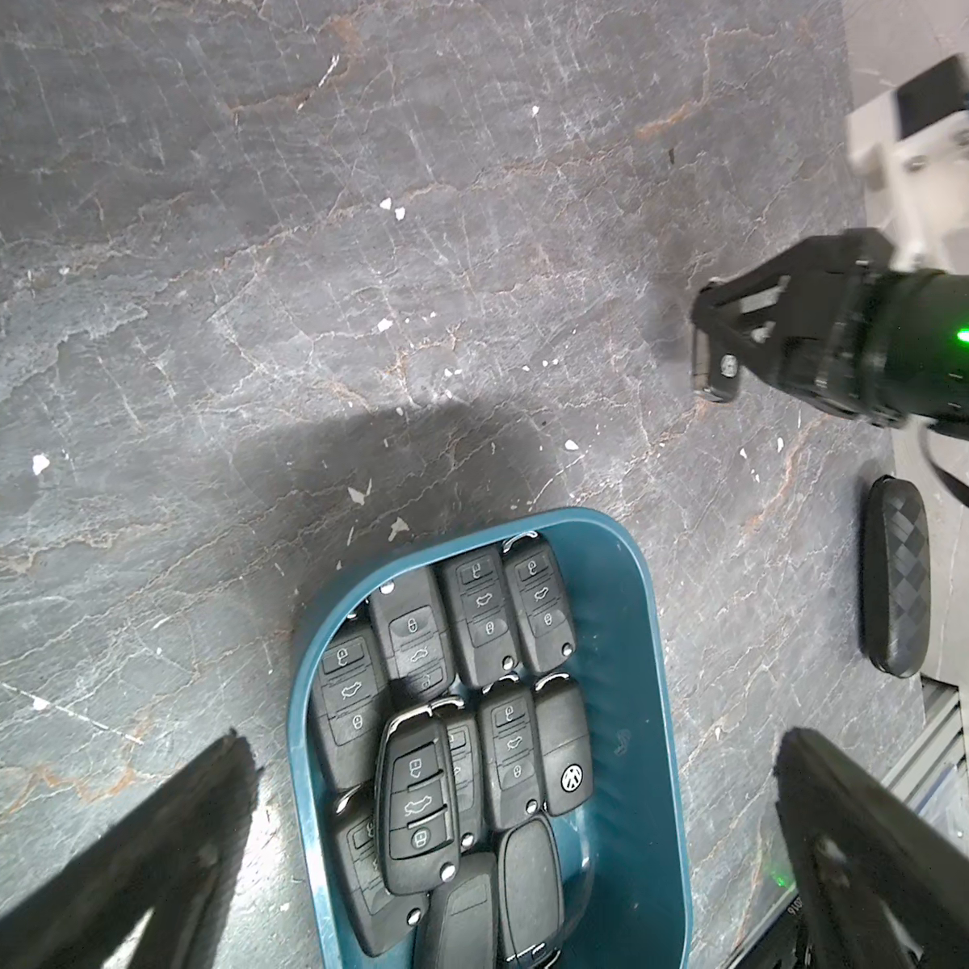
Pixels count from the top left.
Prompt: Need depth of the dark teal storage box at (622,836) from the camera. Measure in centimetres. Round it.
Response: 29 centimetres

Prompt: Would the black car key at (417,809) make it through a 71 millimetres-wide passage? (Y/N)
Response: Y

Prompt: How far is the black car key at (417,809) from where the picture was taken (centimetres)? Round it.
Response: 22 centimetres

